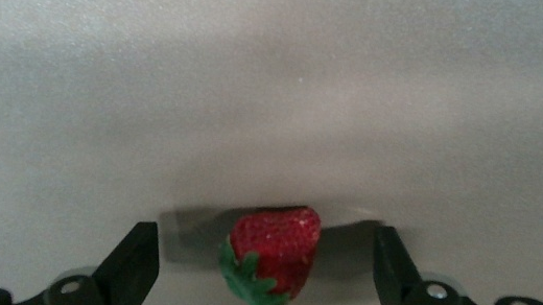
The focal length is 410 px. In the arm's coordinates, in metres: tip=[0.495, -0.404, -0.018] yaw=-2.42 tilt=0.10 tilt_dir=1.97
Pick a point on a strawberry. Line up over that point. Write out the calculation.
Strawberry: at (268, 251)
Where the gripper would land: (266, 251)
Gap right in the picture ≈ 0.004 m
Gap up in the picture ≈ 0.019 m
Picture right, in the arm's axes = (cos(yaw), sin(yaw)) = (cos(-2.42), sin(-2.42)) = (-0.751, -0.661)
Picture up, in the arm's axes = (-sin(yaw), cos(yaw)) = (0.661, -0.751)
Move = gap right · picture right + gap up · picture up = 0.004 · (-0.751, -0.661) + 0.019 · (0.661, -0.751) = (0.010, -0.017) m
Goal = tip + move = (0.495, -0.404) + (0.010, -0.017) = (0.505, -0.421) m
Length of the move = √(0.010² + (-0.017)²) = 0.01972 m
Lined up to begin with (within 0.02 m)? 0.01972 < 0.02, so yes
